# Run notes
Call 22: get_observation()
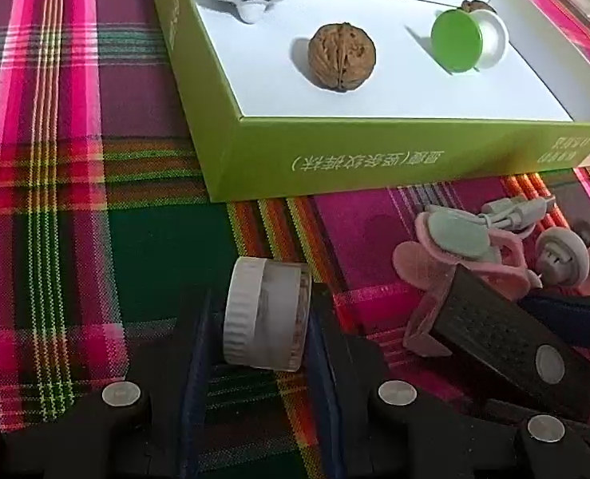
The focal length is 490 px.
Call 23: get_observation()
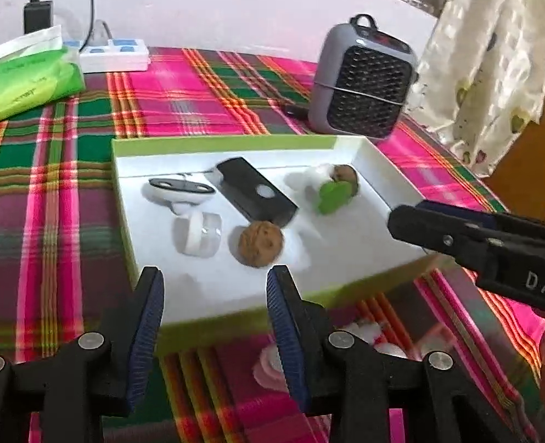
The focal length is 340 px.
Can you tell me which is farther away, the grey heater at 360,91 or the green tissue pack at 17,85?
grey heater
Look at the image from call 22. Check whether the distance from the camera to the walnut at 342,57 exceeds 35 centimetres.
No.
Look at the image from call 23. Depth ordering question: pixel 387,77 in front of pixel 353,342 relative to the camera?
No.
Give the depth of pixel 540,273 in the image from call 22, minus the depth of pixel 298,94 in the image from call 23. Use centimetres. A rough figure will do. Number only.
-29
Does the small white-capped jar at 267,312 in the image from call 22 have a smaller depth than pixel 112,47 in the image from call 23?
Yes.
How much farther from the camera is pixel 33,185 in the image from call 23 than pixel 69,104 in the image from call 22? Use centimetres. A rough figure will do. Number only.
5
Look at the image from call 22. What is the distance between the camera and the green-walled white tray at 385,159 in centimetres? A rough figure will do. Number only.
16
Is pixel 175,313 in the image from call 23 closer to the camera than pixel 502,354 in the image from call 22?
No.
